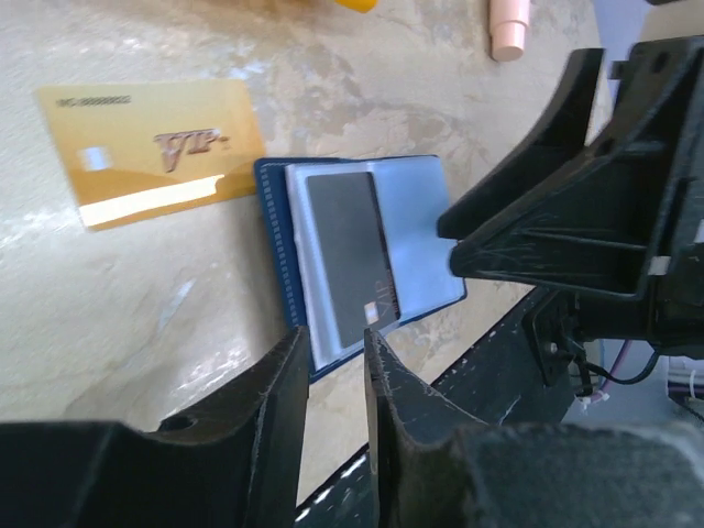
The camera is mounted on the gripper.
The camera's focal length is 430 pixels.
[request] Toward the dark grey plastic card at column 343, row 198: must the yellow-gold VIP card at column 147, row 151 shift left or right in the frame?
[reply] right
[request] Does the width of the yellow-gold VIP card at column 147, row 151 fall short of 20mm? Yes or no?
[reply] no
